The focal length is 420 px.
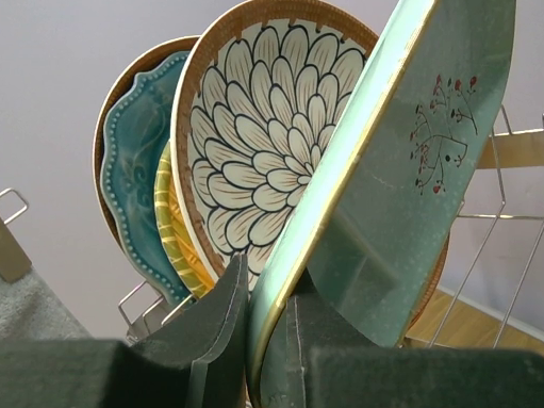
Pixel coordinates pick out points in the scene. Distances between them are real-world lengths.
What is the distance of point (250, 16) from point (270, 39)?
0.022 meters

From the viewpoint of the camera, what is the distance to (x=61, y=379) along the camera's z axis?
0.032 metres

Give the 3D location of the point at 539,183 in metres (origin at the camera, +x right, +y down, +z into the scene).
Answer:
(0.309, -0.024, 0.466)

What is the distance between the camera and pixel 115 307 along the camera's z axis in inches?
24.70

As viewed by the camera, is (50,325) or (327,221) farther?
(50,325)

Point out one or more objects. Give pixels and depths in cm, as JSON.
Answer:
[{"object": "yellow woven plate", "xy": [175, 237], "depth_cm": 25.7}, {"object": "teal scalloped plate", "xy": [143, 168], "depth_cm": 26.8}, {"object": "brown-rimmed floral plate", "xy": [266, 115], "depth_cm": 24.9}, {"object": "mint tray", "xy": [414, 147], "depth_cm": 16.9}]

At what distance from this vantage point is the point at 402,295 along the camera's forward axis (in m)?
0.187

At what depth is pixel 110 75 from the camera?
55.1 centimetres

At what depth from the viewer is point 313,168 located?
26.0cm

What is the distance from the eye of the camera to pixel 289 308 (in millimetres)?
97

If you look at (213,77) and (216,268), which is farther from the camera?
(213,77)

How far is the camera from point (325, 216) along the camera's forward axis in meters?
0.118

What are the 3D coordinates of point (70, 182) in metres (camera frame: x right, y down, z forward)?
(-0.268, -0.028, 0.566)

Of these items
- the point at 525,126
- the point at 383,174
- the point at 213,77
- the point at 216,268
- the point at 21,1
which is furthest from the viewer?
the point at 21,1

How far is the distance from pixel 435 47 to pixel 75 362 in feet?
0.506

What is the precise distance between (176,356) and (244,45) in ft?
0.643

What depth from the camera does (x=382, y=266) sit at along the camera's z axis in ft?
0.566

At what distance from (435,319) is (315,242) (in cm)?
60.0
